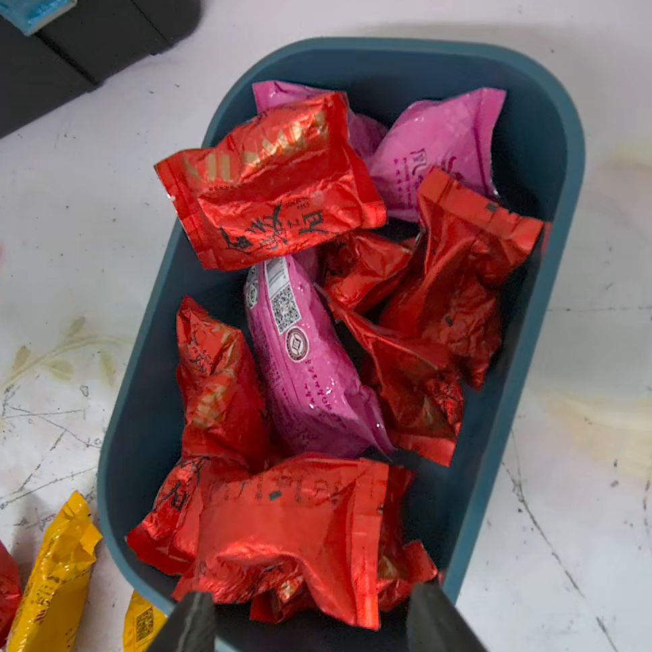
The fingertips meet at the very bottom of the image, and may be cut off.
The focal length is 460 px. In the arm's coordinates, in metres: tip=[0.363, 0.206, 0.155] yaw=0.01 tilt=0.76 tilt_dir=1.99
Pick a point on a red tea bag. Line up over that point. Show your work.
Red tea bag: pixel (293, 521)
Where the gripper would land: (384, 550)
Gap right in the picture ≈ -0.029 m
Gap up in the picture ≈ 0.010 m
Picture right, in the arm's axes = (cos(yaw), sin(yaw)) = (cos(0.01), sin(0.01)) = (1.000, 0.010)
Picture up, in the arm's axes = (-sin(yaw), cos(yaw)) = (-0.010, 1.000)
Move = gap right * picture right + gap up * picture up = -0.029 * (1.000, 0.010) + 0.010 * (-0.010, 1.000) = (-0.029, 0.010) m
New position = tip + move = (0.363, 0.206) + (-0.029, 0.010) = (0.334, 0.216) m
Distance to move = sqrt((-0.029)^2 + 0.010^2) = 0.031 m
Lined up before moving (within 0.02 m)? 0.031 >= 0.02, so no
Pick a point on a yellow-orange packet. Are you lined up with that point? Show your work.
Yellow-orange packet: pixel (53, 600)
Where the gripper would land: (384, 550)
Gap right in the picture ≈ -0.180 m
Gap up in the picture ≈ -0.038 m
Picture right, in the arm's axes = (cos(yaw), sin(yaw)) = (cos(0.01), sin(0.01)) = (1.000, 0.010)
Picture up, in the arm's axes = (-sin(yaw), cos(yaw)) = (-0.010, 1.000)
Move = gap right * picture right + gap up * picture up = -0.180 * (1.000, 0.010) + (-0.038) * (-0.010, 1.000) = (-0.180, -0.040) m
New position = tip + move = (0.363, 0.206) + (-0.180, -0.040) = (0.183, 0.166) m
Distance to move = sqrt((-0.180)^2 + (-0.040)^2) = 0.184 m
Lined up (within 0.02 m)? 0.184 >= 0.02, so no
